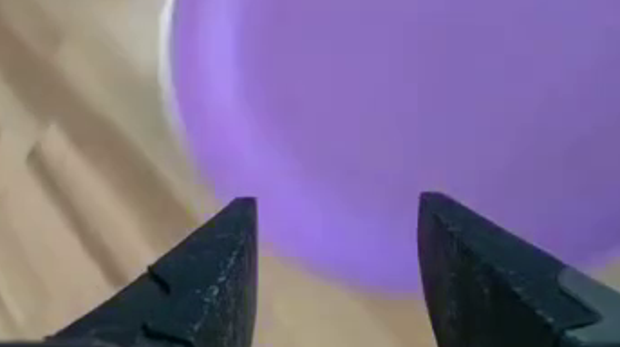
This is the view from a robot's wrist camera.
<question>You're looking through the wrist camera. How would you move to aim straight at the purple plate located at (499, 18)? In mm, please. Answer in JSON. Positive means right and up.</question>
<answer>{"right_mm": 62, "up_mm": 18}</answer>
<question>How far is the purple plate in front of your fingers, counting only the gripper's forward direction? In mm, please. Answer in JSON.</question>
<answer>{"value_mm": 101}</answer>
